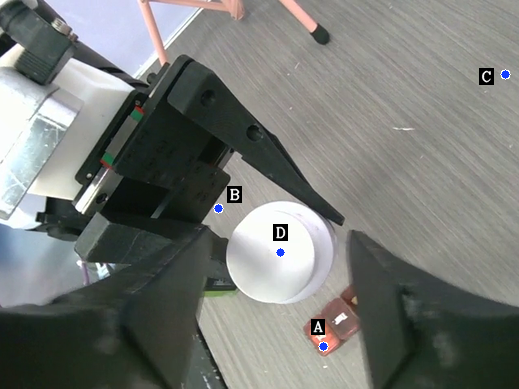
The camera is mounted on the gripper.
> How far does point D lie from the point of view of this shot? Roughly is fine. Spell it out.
fifteen centimetres
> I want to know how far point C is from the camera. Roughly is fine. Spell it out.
thirty-seven centimetres
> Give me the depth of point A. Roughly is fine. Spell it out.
thirty-eight centimetres
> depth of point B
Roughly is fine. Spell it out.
fifty-two centimetres
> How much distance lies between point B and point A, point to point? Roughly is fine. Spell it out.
twenty-four centimetres
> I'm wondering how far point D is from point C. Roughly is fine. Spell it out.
thirty-eight centimetres
